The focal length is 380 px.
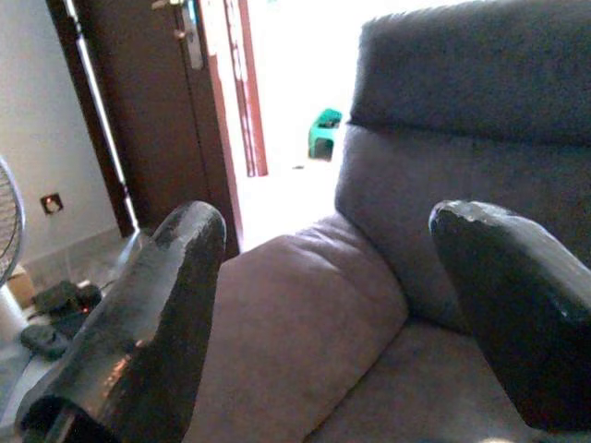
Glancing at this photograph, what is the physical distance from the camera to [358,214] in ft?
2.283

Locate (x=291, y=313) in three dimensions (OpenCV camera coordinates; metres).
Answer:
(-0.007, 0.139, 0.512)

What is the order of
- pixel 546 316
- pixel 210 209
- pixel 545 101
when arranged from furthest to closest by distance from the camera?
pixel 545 101
pixel 210 209
pixel 546 316

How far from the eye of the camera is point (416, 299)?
63.1 centimetres

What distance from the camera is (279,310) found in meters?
0.508

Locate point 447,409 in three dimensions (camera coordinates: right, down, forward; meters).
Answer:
(0.190, 0.250, 0.470)

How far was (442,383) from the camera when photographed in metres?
0.508

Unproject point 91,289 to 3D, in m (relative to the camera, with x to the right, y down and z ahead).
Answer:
(-0.485, 0.184, 0.882)

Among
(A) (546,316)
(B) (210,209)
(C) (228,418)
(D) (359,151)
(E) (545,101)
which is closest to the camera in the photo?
(A) (546,316)

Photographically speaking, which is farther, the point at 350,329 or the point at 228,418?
the point at 350,329

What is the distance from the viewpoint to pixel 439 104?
0.609m

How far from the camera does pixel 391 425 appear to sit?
0.460 metres

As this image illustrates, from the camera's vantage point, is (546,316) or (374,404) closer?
(546,316)

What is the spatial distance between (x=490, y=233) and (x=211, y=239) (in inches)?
2.36

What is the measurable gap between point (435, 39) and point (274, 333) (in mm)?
506

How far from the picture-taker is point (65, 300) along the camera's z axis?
0.849 metres

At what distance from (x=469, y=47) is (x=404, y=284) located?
15.18 inches

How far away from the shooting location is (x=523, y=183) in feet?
1.776

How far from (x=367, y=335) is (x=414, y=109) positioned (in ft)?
1.247

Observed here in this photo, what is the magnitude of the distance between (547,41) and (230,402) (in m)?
0.607

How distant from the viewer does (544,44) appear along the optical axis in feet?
1.667

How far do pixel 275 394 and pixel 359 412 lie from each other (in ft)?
0.404
